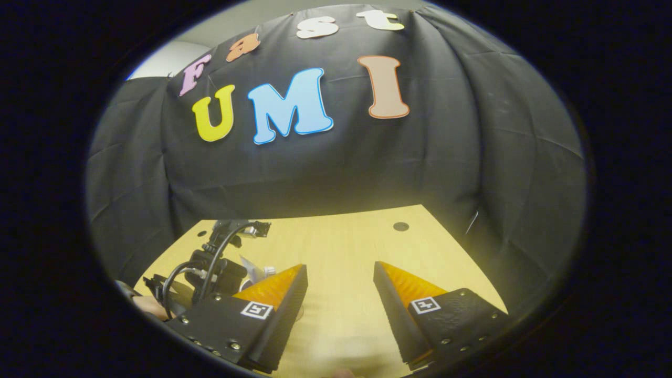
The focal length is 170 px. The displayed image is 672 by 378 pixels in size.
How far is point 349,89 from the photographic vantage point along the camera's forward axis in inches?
18.57

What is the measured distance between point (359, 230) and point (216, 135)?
0.78 meters

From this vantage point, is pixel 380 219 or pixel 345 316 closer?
pixel 345 316

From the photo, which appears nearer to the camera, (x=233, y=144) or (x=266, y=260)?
(x=266, y=260)

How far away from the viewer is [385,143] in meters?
0.54

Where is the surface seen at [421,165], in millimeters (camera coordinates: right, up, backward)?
(310, 114, -553)

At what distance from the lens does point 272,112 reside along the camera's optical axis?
1.800 feet

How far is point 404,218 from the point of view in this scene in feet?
1.90

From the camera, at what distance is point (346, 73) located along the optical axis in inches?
17.50

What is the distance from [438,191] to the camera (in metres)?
0.58

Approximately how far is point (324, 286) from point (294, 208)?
43.4cm

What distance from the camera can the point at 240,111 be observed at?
1.832ft

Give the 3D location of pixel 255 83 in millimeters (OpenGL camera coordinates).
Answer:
(-339, 523, -501)

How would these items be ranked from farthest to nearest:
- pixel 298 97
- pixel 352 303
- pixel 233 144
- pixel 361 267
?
1. pixel 233 144
2. pixel 298 97
3. pixel 361 267
4. pixel 352 303

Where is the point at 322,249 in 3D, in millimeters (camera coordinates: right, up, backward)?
(-41, -191, -473)

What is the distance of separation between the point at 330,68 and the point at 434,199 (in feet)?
2.27

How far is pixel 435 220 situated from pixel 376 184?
267mm

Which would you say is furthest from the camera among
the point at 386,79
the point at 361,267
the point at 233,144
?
the point at 233,144

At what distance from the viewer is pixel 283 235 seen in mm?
561

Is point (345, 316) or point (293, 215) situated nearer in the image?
point (345, 316)

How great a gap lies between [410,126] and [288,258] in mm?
619

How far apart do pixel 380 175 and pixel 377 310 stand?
19.25 inches

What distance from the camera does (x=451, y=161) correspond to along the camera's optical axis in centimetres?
51.8
